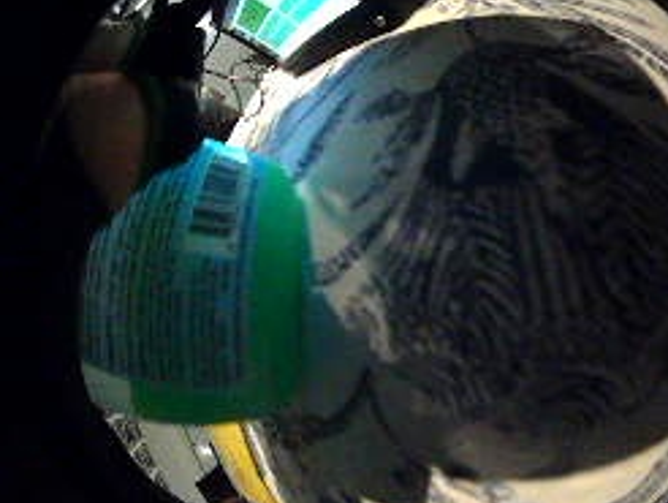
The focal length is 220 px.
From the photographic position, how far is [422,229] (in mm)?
36

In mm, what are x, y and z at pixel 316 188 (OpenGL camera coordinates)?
(-6, 19, -68)

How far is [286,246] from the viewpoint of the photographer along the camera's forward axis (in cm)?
6.4

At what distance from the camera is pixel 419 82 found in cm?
4.0

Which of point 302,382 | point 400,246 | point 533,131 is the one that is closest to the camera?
point 533,131

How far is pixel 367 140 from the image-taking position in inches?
2.04

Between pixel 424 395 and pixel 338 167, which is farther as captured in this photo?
pixel 338 167

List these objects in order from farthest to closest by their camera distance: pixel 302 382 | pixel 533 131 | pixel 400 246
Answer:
1. pixel 302 382
2. pixel 400 246
3. pixel 533 131

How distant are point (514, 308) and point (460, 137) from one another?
30mm

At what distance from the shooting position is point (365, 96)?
0.06 metres

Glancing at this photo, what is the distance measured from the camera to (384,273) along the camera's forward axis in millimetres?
42

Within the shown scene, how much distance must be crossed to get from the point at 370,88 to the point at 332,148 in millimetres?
23

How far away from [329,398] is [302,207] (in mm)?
57

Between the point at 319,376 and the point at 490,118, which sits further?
the point at 319,376

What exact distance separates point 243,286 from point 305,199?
0.116 ft

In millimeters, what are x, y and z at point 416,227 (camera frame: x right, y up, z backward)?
(14, 4, -37)

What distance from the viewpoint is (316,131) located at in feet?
0.26

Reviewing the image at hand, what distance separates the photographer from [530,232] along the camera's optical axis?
21mm

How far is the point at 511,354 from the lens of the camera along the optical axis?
0.067ft

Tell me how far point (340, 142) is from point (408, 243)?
0.04m

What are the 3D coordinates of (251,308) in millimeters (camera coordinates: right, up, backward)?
(-21, -14, -52)

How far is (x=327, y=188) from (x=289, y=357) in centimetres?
4.9

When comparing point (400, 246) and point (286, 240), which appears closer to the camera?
point (400, 246)
